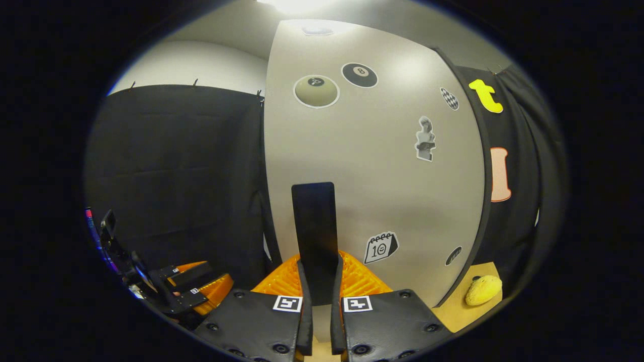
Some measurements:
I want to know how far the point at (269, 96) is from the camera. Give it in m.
0.137 meters
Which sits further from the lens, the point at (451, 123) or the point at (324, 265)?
the point at (451, 123)
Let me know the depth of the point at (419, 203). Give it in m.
0.160 meters
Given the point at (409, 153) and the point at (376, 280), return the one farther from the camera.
the point at (409, 153)
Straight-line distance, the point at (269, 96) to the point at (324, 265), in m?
0.177 meters
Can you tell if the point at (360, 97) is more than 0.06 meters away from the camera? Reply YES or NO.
YES
